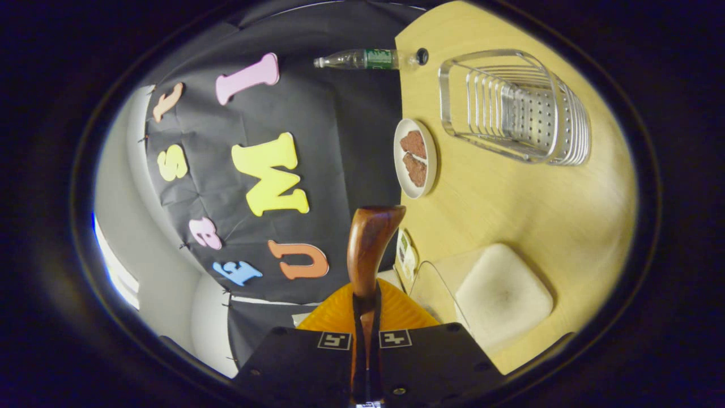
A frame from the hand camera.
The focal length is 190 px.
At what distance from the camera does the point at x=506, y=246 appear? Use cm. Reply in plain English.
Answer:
The distance from the camera to the point at x=506, y=246 is 18.0 centimeters.
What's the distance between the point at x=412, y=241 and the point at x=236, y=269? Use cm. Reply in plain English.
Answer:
Measured in 3D, the distance from the point at x=412, y=241 to the point at x=236, y=269 is 97.6 centimeters.
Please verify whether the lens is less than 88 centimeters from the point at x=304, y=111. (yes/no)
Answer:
Yes
